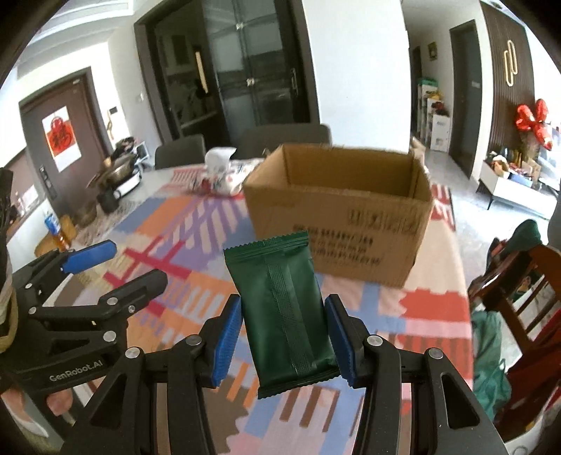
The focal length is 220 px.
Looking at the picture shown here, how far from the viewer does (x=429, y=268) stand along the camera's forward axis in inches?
11.42

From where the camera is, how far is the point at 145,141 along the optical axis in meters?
1.766

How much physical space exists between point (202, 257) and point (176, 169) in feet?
2.067

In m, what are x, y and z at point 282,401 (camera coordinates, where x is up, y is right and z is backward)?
(-0.179, -0.002, -0.193)

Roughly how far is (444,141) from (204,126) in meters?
3.422

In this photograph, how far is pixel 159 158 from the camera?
3.245ft

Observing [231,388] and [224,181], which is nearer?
[231,388]

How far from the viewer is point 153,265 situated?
395mm

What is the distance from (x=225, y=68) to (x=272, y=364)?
1.818 m

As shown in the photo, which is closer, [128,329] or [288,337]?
[288,337]

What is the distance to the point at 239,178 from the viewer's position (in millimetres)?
550

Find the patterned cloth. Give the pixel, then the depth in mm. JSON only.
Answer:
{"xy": [182, 231], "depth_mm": 470}

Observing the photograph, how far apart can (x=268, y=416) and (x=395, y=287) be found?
0.790 feet

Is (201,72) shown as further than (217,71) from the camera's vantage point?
Yes

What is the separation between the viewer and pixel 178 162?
965 mm

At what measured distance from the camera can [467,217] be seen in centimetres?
135.9

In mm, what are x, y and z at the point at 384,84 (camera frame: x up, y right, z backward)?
(925, 593, -922)

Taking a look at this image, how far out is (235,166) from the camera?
562 mm

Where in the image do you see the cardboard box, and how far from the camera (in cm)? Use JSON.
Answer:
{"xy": [337, 214], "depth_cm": 23.2}
